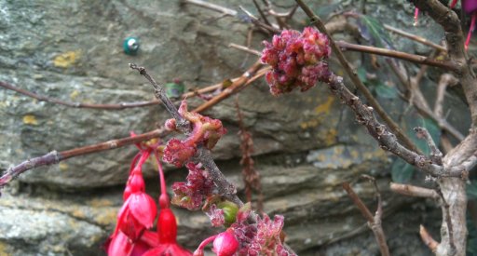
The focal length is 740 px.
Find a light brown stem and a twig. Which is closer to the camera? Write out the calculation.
Light brown stem: at (401, 56), depth ≈ 36.8 cm
Twig: at (202, 151), depth ≈ 26.7 cm
Compare the depths: 26.7 < 36.8
Closer to the camera: twig
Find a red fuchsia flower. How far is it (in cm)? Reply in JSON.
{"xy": [136, 204], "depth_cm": 35.5}
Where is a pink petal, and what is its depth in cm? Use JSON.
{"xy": [143, 208], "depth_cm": 35.4}
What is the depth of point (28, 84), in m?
0.441
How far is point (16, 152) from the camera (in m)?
0.444
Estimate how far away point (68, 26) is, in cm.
44.6
